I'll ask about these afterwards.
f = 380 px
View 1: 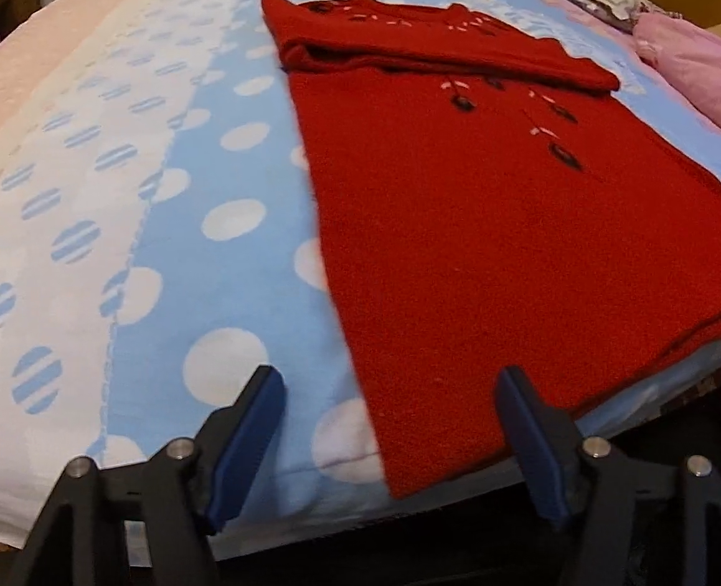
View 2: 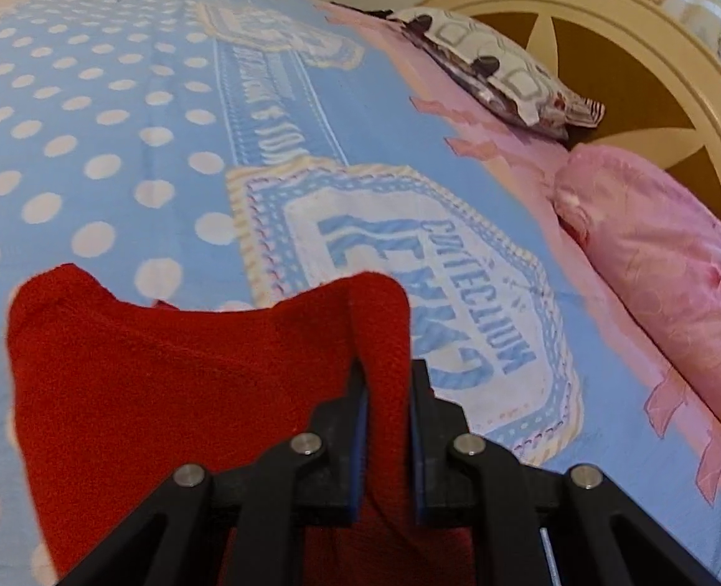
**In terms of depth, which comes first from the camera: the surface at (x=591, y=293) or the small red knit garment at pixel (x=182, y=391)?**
the small red knit garment at pixel (x=182, y=391)

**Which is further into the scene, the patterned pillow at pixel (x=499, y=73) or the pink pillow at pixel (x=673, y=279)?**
the patterned pillow

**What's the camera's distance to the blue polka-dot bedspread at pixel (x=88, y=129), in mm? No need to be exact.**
244 millimetres

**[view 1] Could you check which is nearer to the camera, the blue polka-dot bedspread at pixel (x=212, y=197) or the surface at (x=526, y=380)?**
the surface at (x=526, y=380)

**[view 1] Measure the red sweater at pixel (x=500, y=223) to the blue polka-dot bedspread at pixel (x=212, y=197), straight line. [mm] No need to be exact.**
138 millimetres

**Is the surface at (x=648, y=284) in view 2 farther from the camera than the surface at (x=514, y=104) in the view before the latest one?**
yes

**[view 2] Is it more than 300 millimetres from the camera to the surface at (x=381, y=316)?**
no

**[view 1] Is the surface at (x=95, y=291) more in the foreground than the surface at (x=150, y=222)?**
yes

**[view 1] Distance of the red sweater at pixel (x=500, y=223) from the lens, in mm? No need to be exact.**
165 millimetres

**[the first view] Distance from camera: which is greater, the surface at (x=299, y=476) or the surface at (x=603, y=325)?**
the surface at (x=603, y=325)

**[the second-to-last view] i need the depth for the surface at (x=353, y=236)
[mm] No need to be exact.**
153 millimetres

